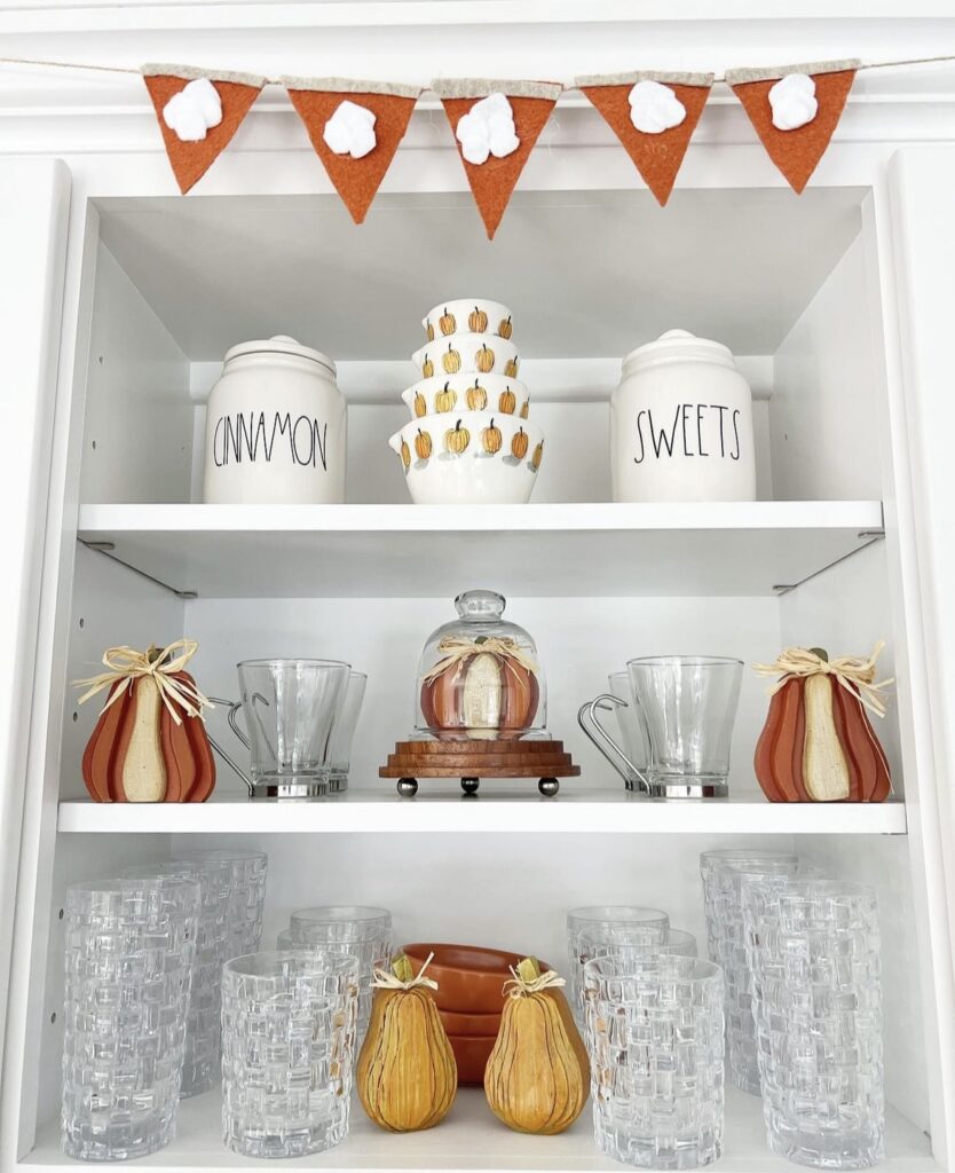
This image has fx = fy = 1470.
Operator: Give an estimate of the distance between the glass mug at (671, 724) and the basketweave glass tumbler at (125, 1014). I need it in inches. Digits only.
Robot: 16.7
Operator: From this photo, how wide is the white ceramic canister at (681, 424), in inches? Digits only.
Robot: 4.9
Operator: Next: overall length of the basketweave glass tumbler at (125, 1014). I need it in inches. Digits only.
Robot: 7.1
Operator: What depth would a depth sensor at the camera report for the basketweave glass tumbler at (125, 1014), in inches? Digits only.
Robot: 37.1
Operator: Give me the width of the glass mug at (671, 724), please. I need it in inches. Digits only.
Robot: 4.6
Operator: I'm about to grab the basketweave glass tumbler at (125, 1014). How wide is it, in inches? Digits only.
Robot: 3.0
Operator: Tell me the distance between the camera and the white ceramic canister at (681, 424). I need it in inches. Digits only.
Robot: 42.2
